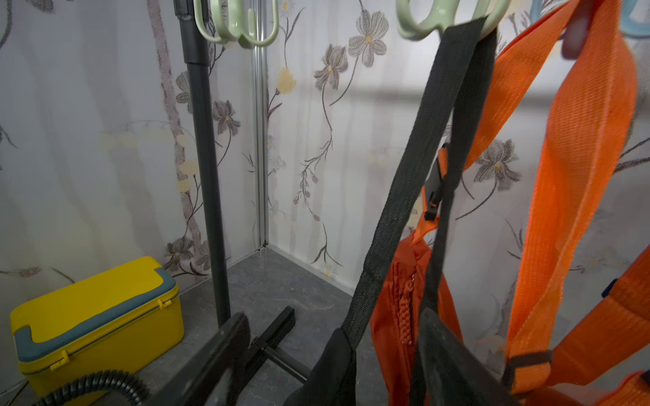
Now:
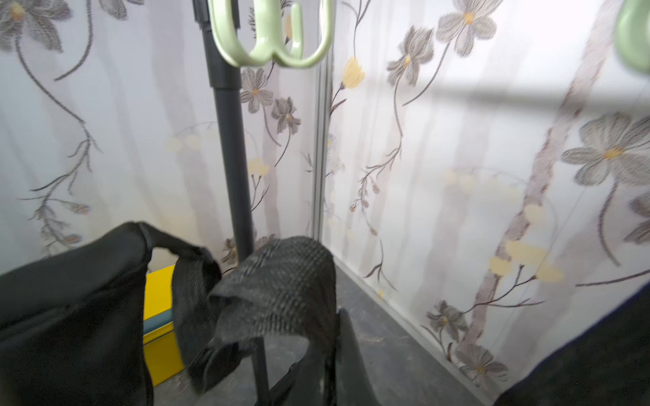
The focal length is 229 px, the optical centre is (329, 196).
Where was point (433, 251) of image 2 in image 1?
[365, 222]
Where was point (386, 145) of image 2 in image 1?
[320, 139]
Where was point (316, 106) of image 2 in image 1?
[254, 110]
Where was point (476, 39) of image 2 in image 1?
[375, 54]
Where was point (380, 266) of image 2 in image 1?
[325, 248]
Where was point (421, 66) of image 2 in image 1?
[340, 74]
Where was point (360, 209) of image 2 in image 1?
[302, 200]
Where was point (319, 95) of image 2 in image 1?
[256, 100]
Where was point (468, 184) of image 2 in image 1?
[383, 162]
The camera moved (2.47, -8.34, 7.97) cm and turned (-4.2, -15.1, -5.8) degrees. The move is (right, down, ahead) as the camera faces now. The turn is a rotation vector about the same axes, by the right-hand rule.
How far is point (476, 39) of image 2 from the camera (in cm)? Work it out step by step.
Match in image 1: (375, 54)
Lens distortion: small, but non-square pixels can throw off triangulation
Estimated depth ≈ 40.5 cm
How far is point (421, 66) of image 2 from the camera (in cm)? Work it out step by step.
Match in image 1: (340, 74)
Lens distortion: small, but non-square pixels can throw off triangulation
Estimated depth ≈ 48.6 cm
